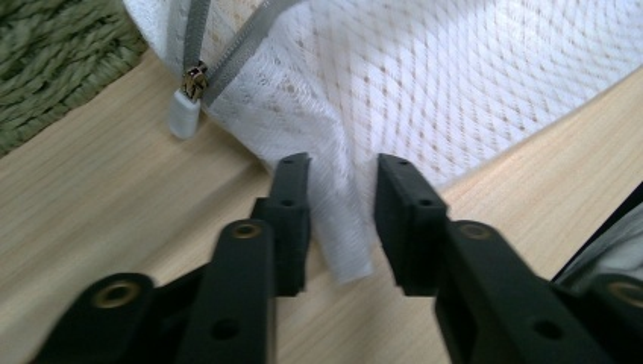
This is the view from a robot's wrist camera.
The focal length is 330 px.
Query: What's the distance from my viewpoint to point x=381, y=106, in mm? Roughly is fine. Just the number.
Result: 120
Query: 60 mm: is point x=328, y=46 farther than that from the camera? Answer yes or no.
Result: Yes
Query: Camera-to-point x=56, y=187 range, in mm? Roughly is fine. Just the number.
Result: 104
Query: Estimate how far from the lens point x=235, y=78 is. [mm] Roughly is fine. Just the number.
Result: 93
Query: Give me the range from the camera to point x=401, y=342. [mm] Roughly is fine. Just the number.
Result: 117
